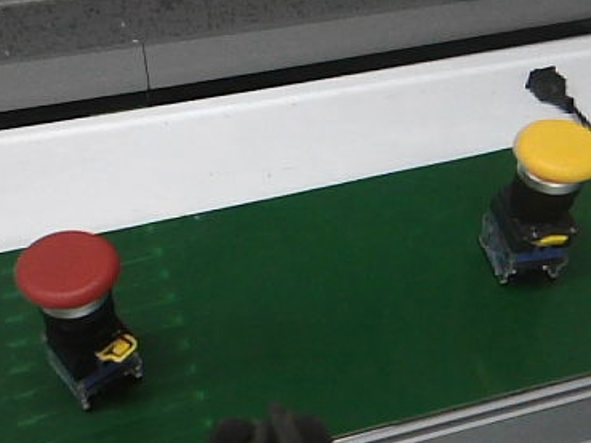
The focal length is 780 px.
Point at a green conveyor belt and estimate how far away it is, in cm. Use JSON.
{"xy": [348, 304], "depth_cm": 37.6}
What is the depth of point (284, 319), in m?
0.371
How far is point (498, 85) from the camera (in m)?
0.594
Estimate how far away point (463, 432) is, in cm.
35.5
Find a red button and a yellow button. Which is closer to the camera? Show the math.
Red button: pixel (66, 269), depth ~ 29.5 cm
Yellow button: pixel (558, 149), depth ~ 33.0 cm
Compare the depths: 29.5 < 33.0
Closer: red button
